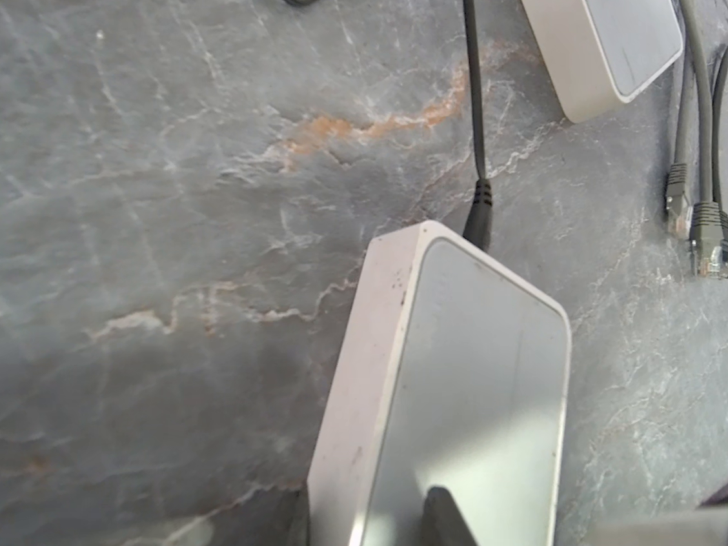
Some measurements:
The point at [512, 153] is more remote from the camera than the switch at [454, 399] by 6.5 cm.
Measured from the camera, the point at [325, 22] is 12.5 cm away.
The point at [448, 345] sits 10.7 cm from the camera.
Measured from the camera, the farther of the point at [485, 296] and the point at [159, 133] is the point at [485, 296].
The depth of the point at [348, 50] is 12.9 cm.
